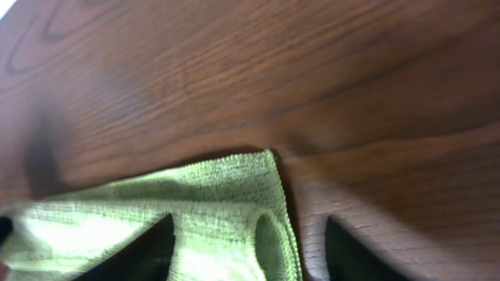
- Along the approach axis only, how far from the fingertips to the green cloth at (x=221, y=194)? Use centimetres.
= 6.2
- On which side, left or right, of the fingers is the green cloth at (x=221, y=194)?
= left
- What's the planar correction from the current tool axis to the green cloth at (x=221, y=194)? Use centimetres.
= left by 1.7, then down by 3.0
